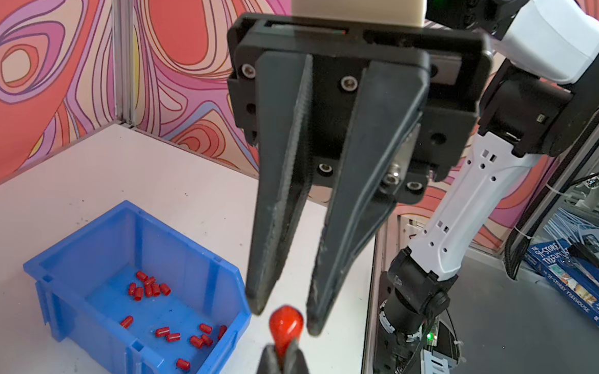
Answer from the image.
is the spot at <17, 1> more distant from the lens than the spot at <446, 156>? Yes.
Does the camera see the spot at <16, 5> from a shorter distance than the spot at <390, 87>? No.
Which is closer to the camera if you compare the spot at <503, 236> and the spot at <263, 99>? spot at <263, 99>
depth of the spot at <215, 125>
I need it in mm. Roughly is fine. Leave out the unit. 889
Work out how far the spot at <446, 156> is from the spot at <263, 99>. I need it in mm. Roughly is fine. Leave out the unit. 85
